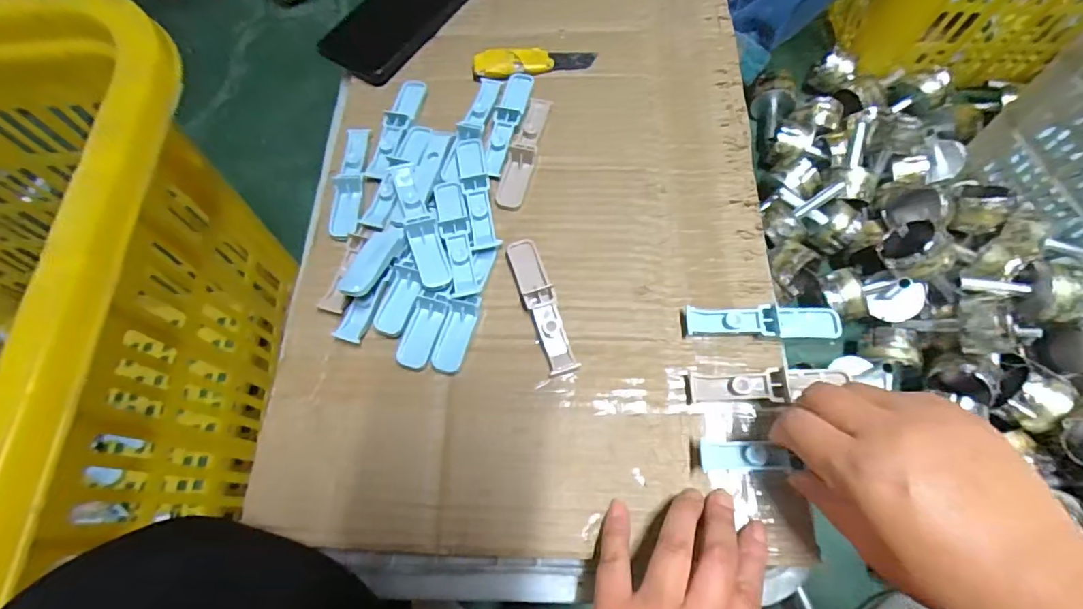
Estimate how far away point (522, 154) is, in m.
0.386
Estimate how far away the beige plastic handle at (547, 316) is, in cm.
34.1
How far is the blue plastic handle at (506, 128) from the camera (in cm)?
39.6
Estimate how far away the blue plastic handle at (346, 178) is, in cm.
39.1
